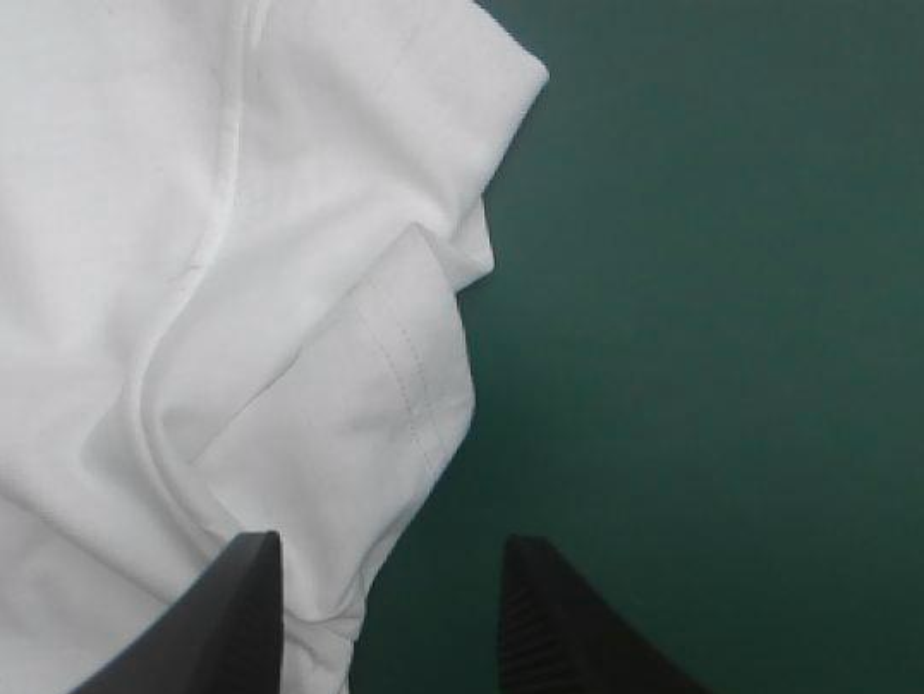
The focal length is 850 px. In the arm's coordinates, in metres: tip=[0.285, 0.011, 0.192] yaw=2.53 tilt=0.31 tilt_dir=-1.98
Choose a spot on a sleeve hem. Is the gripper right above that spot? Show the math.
Sleeve hem: pixel (385, 371)
Spot straight below the gripper: (409, 478)
Offset right in the picture ≈ -0.006 m
Offset up in the picture ≈ 0.028 m
Picture right, in the arm's axes = (cos(yaw), sin(yaw)) = (cos(2.53), sin(2.53)) = (-0.819, 0.574)
Picture up, in the arm's axes = (-sin(yaw), cos(yaw)) = (-0.574, -0.819)
Move = offset right × picture right + offset up × picture up = -0.006 × (-0.819, 0.574) + 0.028 × (-0.574, -0.819) = (-0.011, -0.026) m
New position = tip + move = (0.285, 0.011) + (-0.011, -0.026) = (0.274, -0.015) m
Length of the move = √((-0.011)² + (-0.026)²) = 0.028 m
Lined up (within 0.02 m)? 0.028 ≥ 0.02, so no
